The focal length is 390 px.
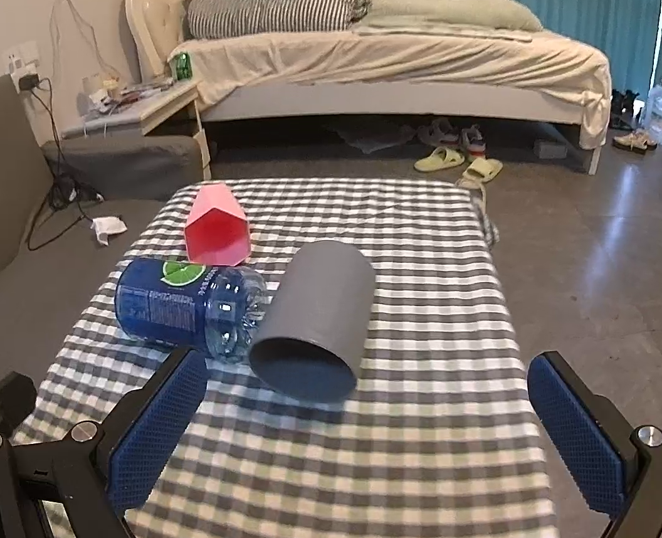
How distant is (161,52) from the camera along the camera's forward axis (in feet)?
4.750

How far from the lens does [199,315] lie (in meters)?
0.247

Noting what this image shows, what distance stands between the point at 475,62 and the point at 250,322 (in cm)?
149.0

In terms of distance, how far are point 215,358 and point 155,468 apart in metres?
0.188

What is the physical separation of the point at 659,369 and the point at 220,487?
1.058m

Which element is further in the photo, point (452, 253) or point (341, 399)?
point (452, 253)

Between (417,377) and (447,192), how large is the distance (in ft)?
0.900

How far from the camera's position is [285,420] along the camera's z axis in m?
0.246

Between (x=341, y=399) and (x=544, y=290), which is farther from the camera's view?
(x=544, y=290)

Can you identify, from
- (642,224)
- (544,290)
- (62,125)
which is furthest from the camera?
(642,224)

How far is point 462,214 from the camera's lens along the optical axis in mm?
419

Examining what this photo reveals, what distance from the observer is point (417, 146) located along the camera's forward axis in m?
1.802

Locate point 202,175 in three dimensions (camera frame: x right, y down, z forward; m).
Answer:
(-0.344, -0.239, 0.962)

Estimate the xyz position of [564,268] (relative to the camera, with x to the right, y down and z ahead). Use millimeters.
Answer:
(736, 10, 1067)

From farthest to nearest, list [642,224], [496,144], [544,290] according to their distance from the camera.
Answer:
[496,144] > [642,224] > [544,290]

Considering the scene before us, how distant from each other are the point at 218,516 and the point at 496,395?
199 millimetres

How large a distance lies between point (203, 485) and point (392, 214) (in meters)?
0.331

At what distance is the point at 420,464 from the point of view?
0.696ft

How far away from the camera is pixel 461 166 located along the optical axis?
5.217ft

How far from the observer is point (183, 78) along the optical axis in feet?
4.472

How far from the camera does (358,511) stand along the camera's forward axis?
7.59 inches

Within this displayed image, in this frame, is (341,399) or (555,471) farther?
(555,471)

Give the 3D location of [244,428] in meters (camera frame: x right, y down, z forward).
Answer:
(-0.060, 0.107, 0.241)
